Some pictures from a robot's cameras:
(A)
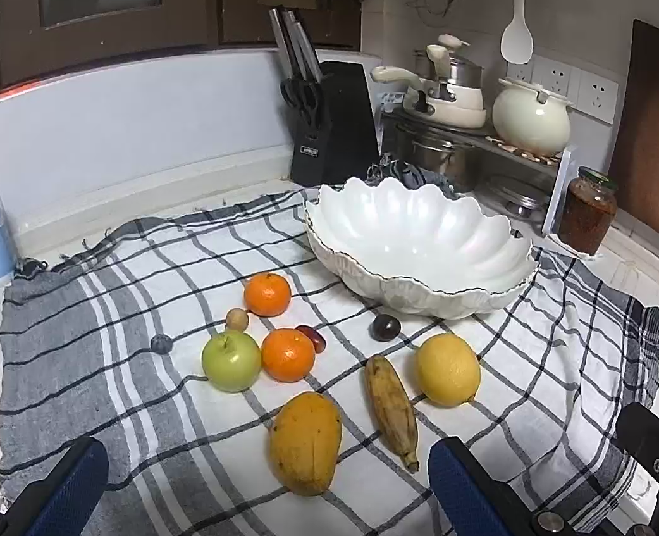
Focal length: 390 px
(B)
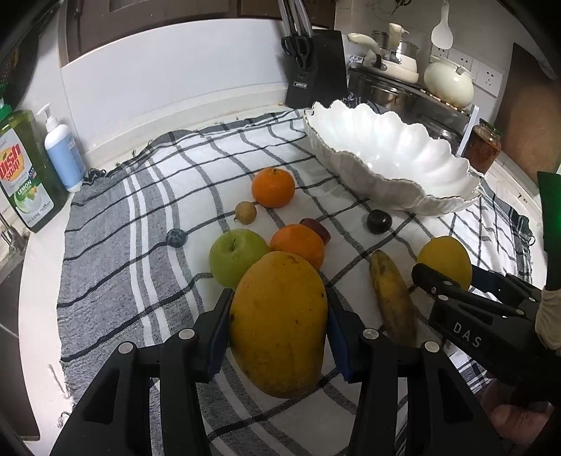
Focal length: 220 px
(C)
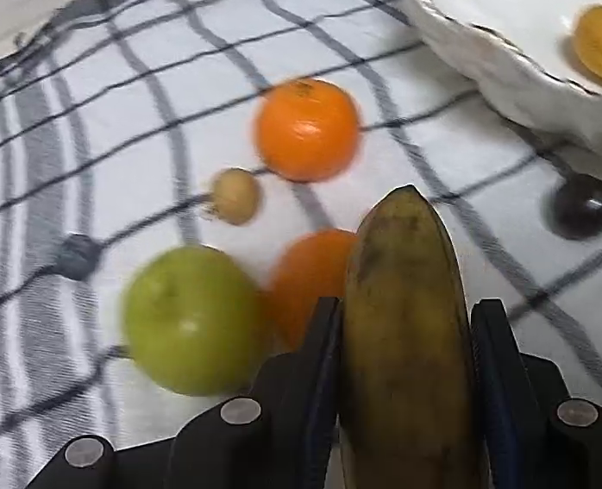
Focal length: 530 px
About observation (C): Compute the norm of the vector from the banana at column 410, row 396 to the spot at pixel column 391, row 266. approximately 29 mm
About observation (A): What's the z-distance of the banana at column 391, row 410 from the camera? approximately 277 mm
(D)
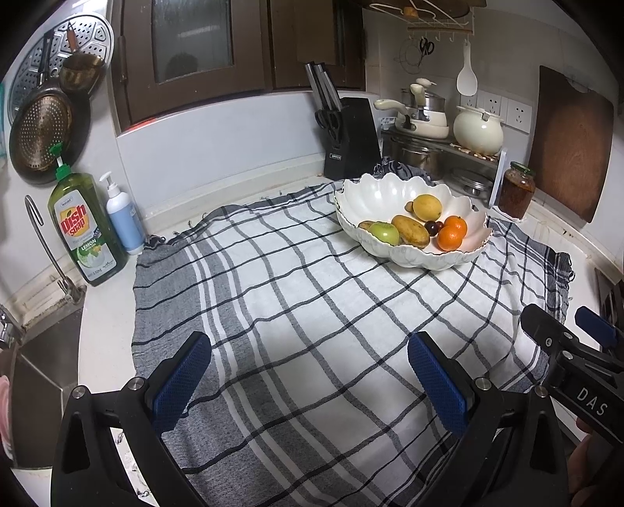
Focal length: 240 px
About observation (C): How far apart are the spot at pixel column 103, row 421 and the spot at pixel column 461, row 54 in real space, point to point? approximately 199 mm
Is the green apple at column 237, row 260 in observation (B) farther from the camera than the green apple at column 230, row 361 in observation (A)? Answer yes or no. no
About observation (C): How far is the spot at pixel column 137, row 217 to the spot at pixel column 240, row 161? approximately 56 mm
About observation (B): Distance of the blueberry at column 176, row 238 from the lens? approximately 198 mm
